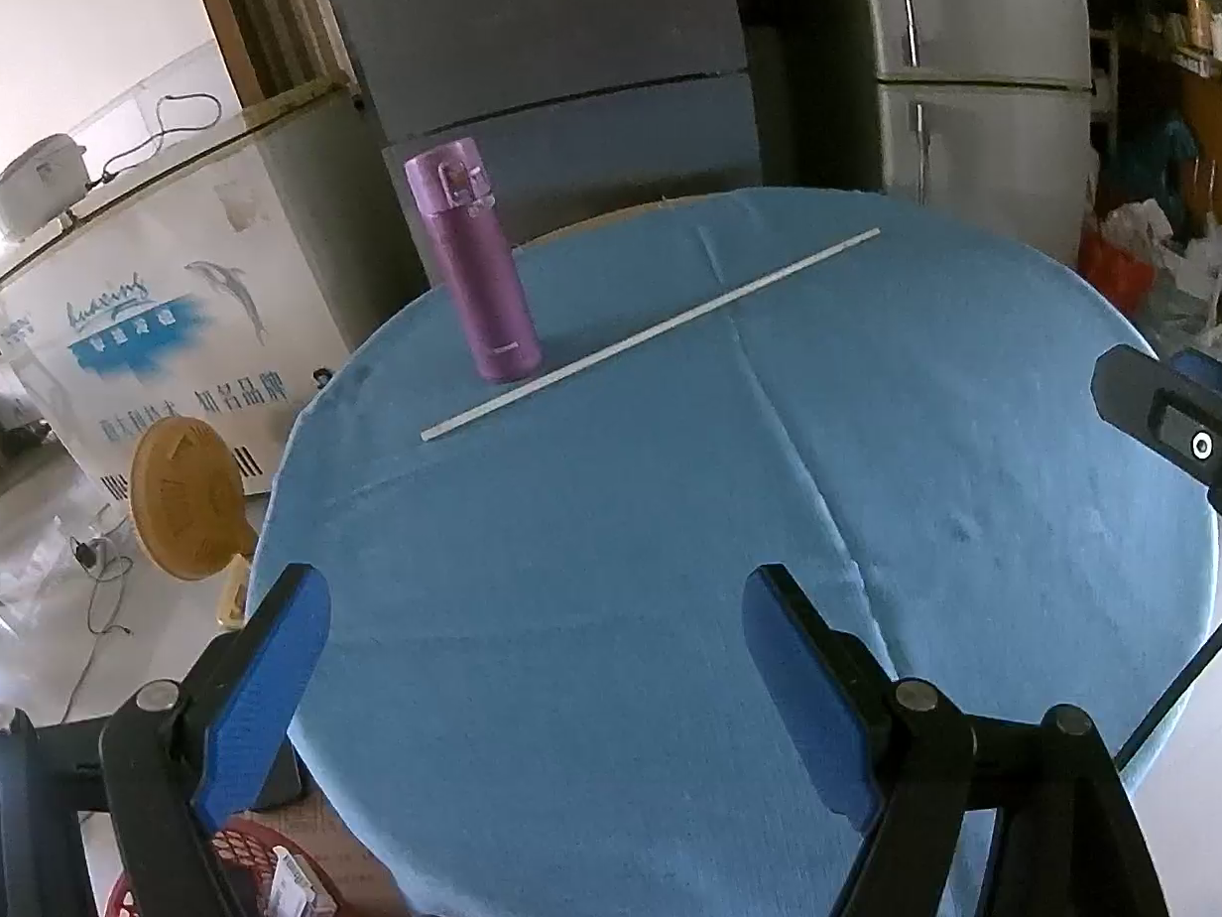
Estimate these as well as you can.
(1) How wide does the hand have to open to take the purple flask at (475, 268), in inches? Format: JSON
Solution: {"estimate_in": 2.4}
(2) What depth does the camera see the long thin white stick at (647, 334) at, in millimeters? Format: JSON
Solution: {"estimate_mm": 556}
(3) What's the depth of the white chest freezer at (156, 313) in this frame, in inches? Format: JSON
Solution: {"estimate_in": 43.1}
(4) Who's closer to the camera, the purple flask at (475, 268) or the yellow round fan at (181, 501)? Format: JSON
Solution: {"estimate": "purple flask"}
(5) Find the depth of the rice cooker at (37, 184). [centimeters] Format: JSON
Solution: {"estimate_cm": 98.5}
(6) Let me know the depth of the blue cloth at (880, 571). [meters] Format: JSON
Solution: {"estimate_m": 0.307}
